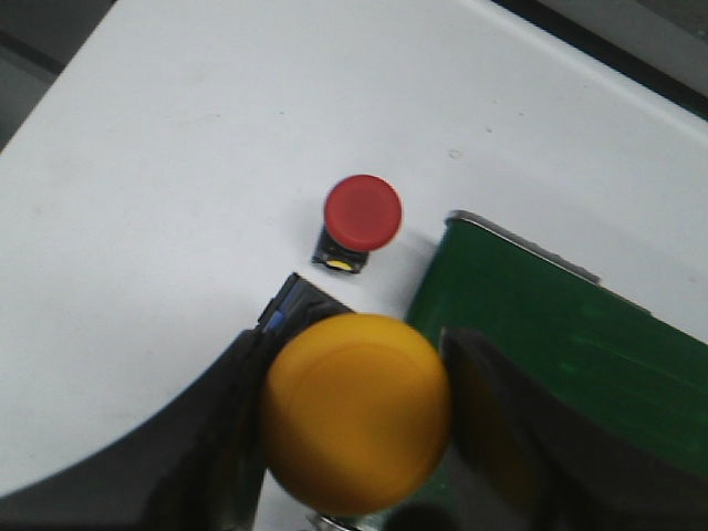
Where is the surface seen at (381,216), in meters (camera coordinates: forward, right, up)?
(0.259, 0.012, 0.012)

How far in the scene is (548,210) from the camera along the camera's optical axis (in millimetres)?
359

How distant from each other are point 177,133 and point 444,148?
168mm

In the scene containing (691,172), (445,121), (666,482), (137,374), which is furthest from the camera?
(691,172)

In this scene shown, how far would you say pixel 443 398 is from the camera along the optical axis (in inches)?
4.16

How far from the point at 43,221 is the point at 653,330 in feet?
1.077

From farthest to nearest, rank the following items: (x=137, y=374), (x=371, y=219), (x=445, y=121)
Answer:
(x=445, y=121) > (x=137, y=374) > (x=371, y=219)

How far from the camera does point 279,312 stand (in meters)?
0.158

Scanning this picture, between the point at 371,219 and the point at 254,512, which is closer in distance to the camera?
the point at 254,512

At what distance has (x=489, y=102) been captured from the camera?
369mm

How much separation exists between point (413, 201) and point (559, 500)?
282 mm

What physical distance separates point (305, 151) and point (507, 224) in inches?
5.42

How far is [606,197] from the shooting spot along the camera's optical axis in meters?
0.369

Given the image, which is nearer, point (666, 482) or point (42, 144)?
point (666, 482)

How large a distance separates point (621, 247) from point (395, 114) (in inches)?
6.83

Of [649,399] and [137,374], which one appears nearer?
[649,399]

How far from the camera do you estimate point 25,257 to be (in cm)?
29.7

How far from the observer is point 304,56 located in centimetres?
35.4

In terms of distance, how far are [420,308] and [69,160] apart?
0.709 ft

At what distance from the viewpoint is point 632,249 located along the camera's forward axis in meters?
0.364

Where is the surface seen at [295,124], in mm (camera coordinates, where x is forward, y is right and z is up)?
(342, -37, 73)

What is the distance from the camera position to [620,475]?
0.067 metres

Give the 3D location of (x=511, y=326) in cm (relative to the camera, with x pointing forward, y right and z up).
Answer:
(26.3, 7.6, -4.2)
